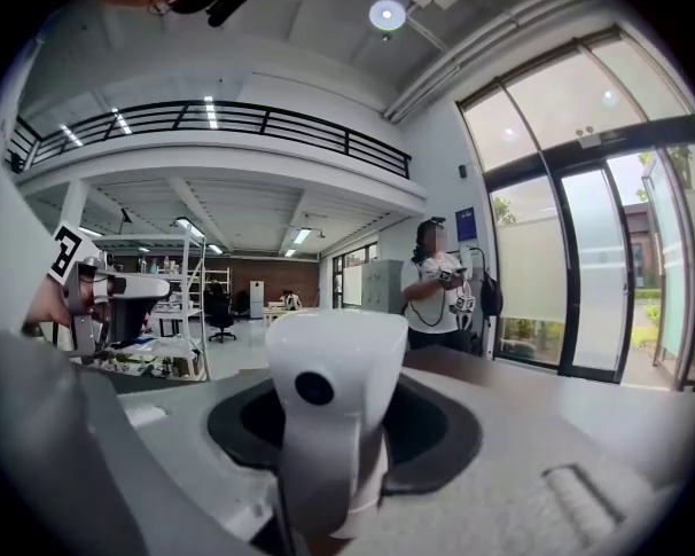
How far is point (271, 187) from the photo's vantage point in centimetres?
241.4

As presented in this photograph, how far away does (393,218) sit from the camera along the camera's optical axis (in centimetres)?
337.3

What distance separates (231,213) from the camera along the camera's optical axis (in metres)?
3.19

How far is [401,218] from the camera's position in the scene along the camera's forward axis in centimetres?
320.3

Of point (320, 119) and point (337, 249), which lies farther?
point (337, 249)

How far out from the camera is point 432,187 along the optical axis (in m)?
2.57

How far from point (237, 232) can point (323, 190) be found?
353.7 cm

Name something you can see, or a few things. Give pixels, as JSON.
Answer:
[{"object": "person", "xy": [438, 288]}]

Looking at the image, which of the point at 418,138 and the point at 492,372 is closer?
the point at 492,372

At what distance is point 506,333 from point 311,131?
13.180 feet

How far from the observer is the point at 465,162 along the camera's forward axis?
2.00 meters

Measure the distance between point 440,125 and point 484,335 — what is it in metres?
3.43

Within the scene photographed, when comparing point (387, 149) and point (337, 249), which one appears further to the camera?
point (337, 249)

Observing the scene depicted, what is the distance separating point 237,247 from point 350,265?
3.94m

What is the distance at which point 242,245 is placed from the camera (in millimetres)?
5370

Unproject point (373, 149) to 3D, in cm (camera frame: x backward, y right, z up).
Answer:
(-262.5, 45.0, 225.2)

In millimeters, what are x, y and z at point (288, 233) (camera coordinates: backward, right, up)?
(-4427, -1573, 1192)

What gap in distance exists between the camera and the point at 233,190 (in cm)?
236.3
